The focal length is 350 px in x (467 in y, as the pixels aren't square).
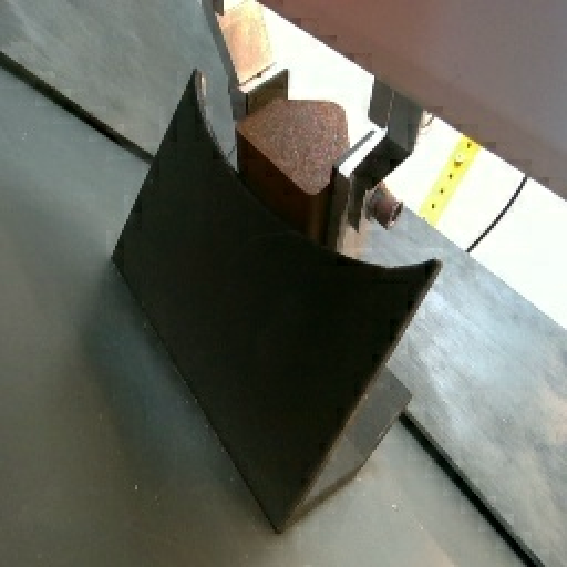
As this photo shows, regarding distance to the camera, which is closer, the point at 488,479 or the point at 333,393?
the point at 333,393

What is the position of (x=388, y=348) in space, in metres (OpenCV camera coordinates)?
(0.030, 0.013, 0.094)

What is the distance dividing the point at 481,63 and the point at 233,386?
0.09m

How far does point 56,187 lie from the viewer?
0.18m

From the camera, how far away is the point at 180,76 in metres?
0.43

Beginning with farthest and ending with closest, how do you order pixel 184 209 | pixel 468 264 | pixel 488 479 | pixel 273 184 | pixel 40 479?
pixel 468 264
pixel 488 479
pixel 184 209
pixel 273 184
pixel 40 479

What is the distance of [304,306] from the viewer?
10.8cm

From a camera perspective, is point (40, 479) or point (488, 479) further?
point (488, 479)

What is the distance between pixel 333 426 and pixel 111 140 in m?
0.34

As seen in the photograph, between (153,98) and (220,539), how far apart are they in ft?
1.27

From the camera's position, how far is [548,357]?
1.099ft

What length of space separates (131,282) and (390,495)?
149 mm

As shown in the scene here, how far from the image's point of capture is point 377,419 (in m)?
0.18

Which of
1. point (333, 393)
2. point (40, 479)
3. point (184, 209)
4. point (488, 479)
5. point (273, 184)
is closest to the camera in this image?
point (40, 479)

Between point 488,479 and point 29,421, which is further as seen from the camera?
point 488,479

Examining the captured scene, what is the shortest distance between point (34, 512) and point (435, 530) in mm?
186

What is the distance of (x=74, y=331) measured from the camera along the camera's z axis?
10.7 cm

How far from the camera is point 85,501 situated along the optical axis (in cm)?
7.2

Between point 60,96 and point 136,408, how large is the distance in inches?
11.51

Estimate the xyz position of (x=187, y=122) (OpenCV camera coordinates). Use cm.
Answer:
(-3.8, -5.2, 14.6)

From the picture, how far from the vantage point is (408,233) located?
42.7 centimetres

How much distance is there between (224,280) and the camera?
0.13m

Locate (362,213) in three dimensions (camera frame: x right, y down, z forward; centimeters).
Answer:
(2.7, -1.7, 10.9)
